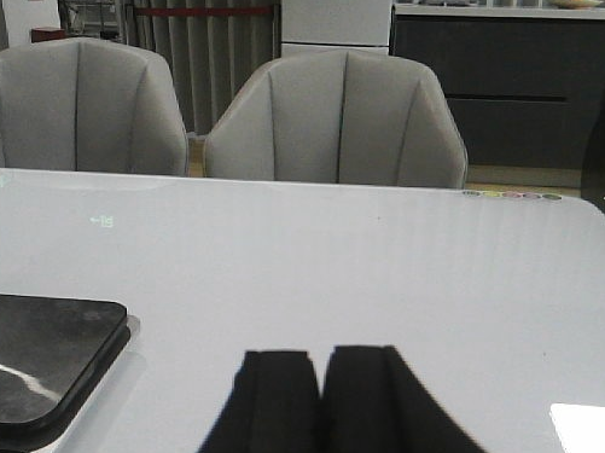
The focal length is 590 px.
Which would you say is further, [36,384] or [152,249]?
[152,249]

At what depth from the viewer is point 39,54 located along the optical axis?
118.0 centimetres

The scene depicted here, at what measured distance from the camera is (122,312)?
1.498ft

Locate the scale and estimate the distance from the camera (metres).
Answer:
(10, 371), 0.386 metres

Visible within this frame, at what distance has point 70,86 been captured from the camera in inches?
47.42

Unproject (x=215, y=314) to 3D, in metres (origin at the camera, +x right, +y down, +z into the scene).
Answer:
(-0.078, 0.079, 0.533)

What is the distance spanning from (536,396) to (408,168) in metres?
0.707

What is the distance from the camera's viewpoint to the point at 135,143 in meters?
1.155

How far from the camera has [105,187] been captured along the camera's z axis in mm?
861

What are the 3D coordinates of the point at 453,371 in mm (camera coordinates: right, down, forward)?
(117, 113, 462)

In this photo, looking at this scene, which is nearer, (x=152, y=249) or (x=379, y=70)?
(x=152, y=249)

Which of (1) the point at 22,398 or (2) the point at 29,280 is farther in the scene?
(2) the point at 29,280

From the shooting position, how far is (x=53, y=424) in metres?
0.351

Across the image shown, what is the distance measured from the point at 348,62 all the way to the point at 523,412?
0.873m

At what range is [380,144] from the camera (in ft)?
3.737

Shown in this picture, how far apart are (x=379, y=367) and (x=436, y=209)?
2.318 feet

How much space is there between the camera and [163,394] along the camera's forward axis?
427mm

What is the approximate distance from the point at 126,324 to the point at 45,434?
0.375ft
